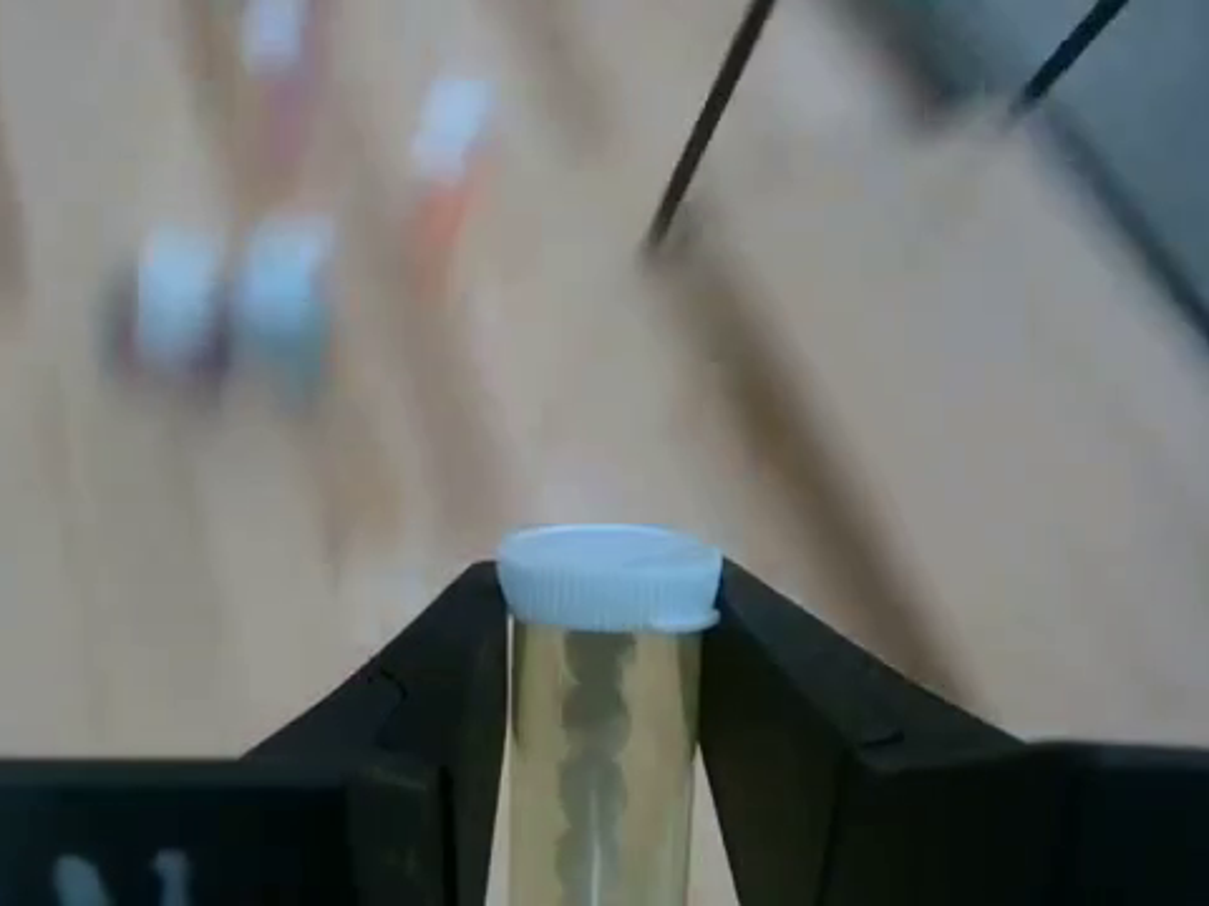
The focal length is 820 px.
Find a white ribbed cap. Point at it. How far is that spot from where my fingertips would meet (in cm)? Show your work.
Where the fingertips would meet: at (587, 597), depth ≈ 10.9 cm
White ribbed cap: at (593, 577), depth ≈ 8.8 cm
Ahead = object depth - fingertip depth = 8.8 - 10.9 = -2.1 cm
Right of the fingertips ≈ -0.1 cm
Down from the fingertips ≈ -0.6 cm
Total distance = sqrt(ahead^2 + right^2 + down^2) = sqrt((-2.1)^2 + (-0.1)^2 + (-0.6)^2) = 2.2 cm
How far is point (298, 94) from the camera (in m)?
0.417
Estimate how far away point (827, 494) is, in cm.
36.4
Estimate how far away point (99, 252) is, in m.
0.360
